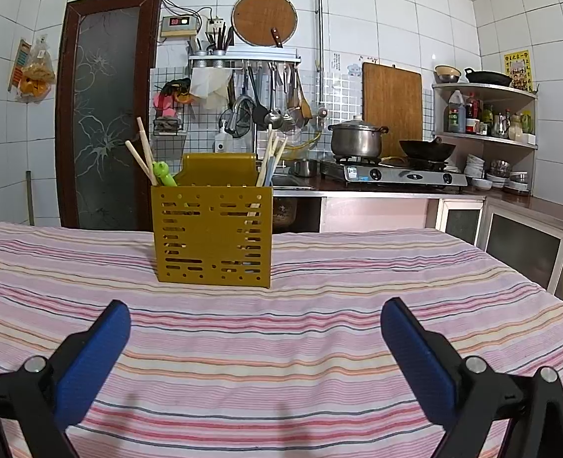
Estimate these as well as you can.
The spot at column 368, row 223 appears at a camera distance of 1.28 m.
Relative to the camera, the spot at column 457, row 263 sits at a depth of 0.45 m.
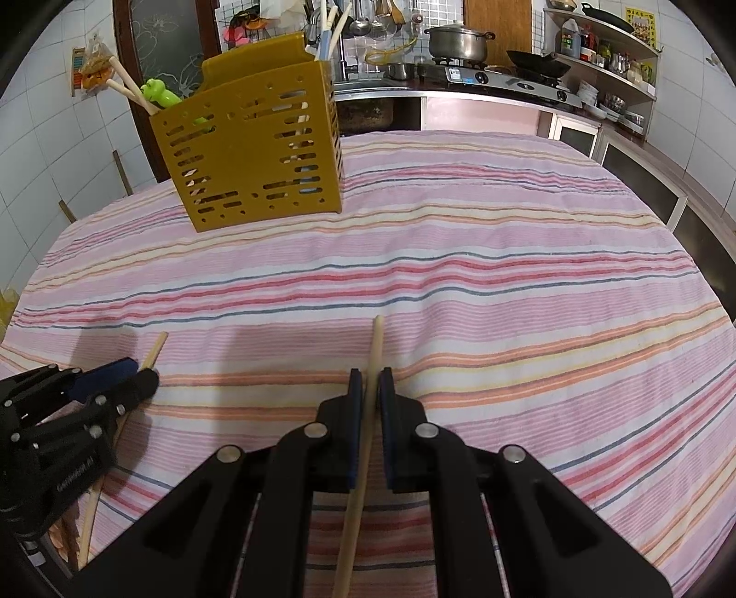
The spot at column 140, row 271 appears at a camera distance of 0.20 m.
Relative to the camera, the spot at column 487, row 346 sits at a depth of 0.14 m.
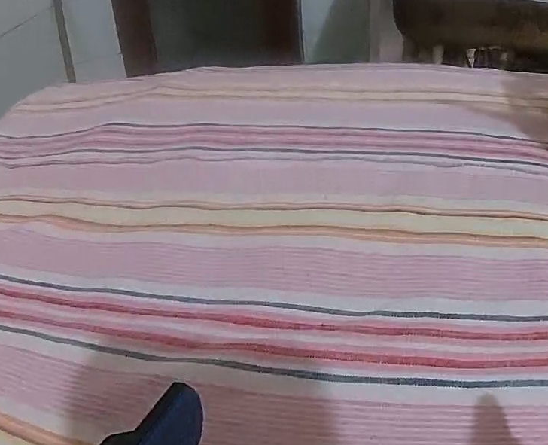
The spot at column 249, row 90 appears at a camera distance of 0.35 m.
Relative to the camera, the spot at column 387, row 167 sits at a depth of 0.25 m.
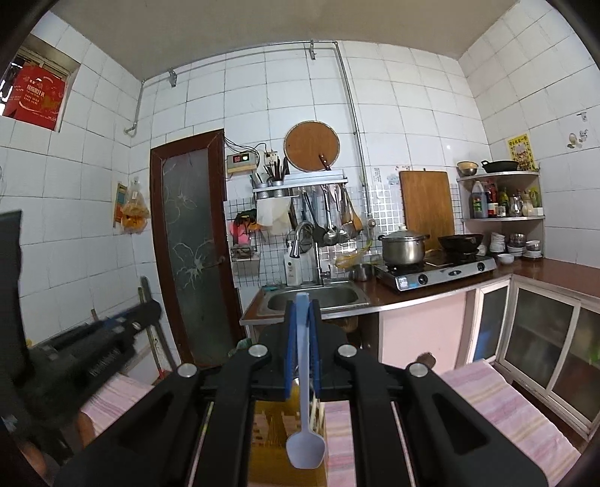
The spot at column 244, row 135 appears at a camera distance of 1.45 m.
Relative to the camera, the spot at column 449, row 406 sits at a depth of 0.04 m.
